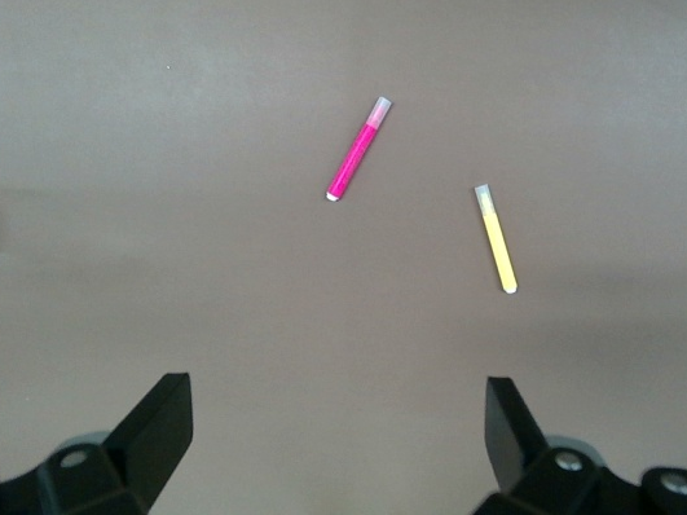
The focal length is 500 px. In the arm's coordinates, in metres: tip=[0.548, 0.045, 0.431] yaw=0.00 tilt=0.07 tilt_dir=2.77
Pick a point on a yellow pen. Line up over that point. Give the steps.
Yellow pen: pixel (484, 197)
Spot straight below the gripper: (389, 223)
Error right in the image ≈ 0.111 m
Error up in the image ≈ 0.031 m
Image right, in the arm's axes = (cos(yaw), sin(yaw)) = (cos(0.00), sin(0.00)) = (1.000, 0.000)
Image up, in the arm's axes = (-sin(yaw), cos(yaw)) = (0.000, 1.000)
Move = error right · image right + error up · image up = 0.111 · (1.000, 0.000) + 0.031 · (0.000, 1.000) = (0.111, 0.031) m
Target = tip + move = (0.548, 0.045) + (0.111, 0.031) = (0.659, 0.076) m
Distance to move = √(0.111² + 0.031²) = 0.115 m
Lined up already (within 0.02 m)? 0.115 ≥ 0.02, so no
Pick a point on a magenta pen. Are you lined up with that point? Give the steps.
Magenta pen: pixel (366, 133)
Spot straight below the gripper: (389, 223)
Error right in the image ≈ -0.024 m
Error up in the image ≈ 0.106 m
Image right, in the arm's axes = (cos(yaw), sin(yaw)) = (cos(0.00), sin(0.00)) = (1.000, 0.000)
Image up, in the arm's axes = (-sin(yaw), cos(yaw)) = (0.000, 1.000)
Move = error right · image right + error up · image up = -0.024 · (1.000, 0.000) + 0.106 · (0.000, 1.000) = (-0.024, 0.106) m
Target = tip + move = (0.548, 0.045) + (-0.024, 0.106) = (0.524, 0.151) m
Distance to move = √((-0.024)² + 0.106²) = 0.109 m
Lined up (within 0.02 m)? 0.109 ≥ 0.02, so no
